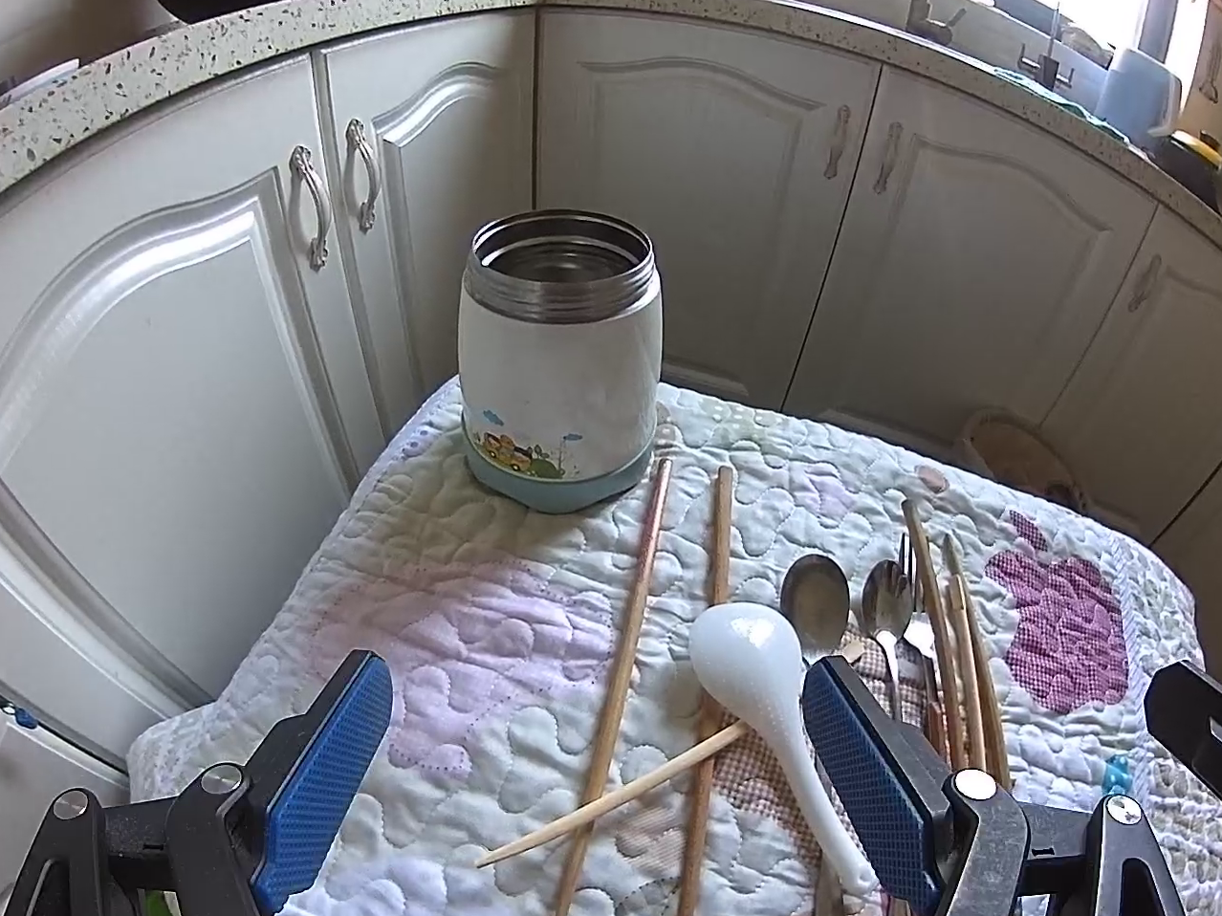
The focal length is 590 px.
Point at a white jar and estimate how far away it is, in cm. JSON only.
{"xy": [561, 367], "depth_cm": 24.0}
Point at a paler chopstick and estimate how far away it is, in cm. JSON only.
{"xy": [645, 782], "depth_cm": 21.2}
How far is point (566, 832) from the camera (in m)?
0.203
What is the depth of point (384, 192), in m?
0.471
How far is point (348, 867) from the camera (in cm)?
18.8
